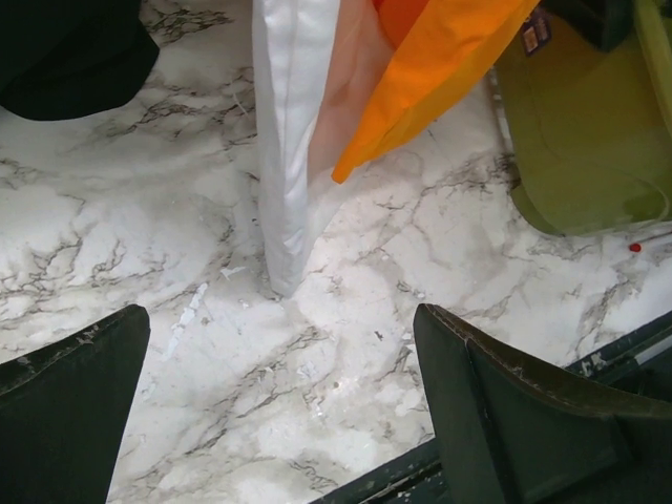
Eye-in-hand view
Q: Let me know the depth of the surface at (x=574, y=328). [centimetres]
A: 45.9 cm
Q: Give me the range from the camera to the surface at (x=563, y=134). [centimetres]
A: 39.2 cm
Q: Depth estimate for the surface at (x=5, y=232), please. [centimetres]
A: 27.5 cm
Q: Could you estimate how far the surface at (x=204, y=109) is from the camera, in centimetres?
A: 34.7 cm
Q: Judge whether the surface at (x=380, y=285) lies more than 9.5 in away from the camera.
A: yes
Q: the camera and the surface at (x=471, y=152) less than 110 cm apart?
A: yes
